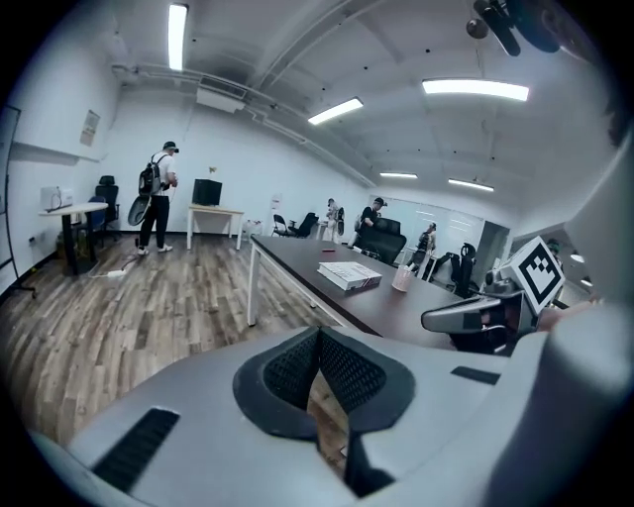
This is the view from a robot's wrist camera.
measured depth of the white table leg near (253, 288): 1.05 m
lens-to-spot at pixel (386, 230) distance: 1.70 m
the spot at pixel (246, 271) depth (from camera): 2.00 m
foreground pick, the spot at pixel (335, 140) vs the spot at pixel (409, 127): the spot at pixel (409, 127)
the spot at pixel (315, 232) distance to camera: 4.80 m
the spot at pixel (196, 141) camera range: 2.17 m
